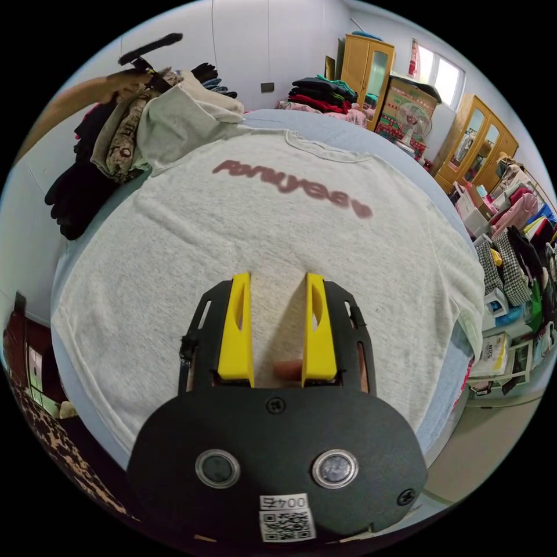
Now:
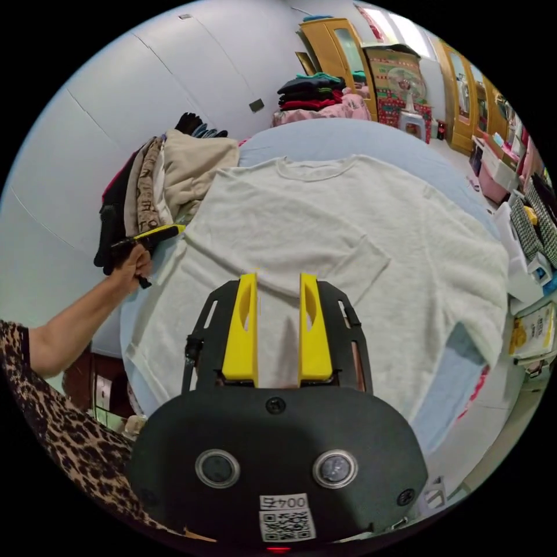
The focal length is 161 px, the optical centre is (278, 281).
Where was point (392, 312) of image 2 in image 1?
[409, 297]
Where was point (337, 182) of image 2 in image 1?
[351, 168]
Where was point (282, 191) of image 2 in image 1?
[291, 157]
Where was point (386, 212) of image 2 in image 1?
[398, 206]
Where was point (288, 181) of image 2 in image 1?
[298, 151]
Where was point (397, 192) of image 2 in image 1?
[406, 195]
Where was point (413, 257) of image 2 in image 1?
[423, 251]
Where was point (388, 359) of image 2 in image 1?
[407, 346]
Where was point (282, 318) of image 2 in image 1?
[289, 287]
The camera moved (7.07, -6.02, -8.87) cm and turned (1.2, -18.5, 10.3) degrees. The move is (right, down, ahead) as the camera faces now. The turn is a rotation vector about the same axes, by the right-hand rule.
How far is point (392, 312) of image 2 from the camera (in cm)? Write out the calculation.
Same point in image 1: (409, 297)
Lens distortion: too large to triangulate
Estimated depth ≈ 20.8 cm
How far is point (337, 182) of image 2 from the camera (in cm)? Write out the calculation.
Same point in image 1: (351, 168)
Lens distortion: too large to triangulate
Estimated depth ≈ 34.5 cm
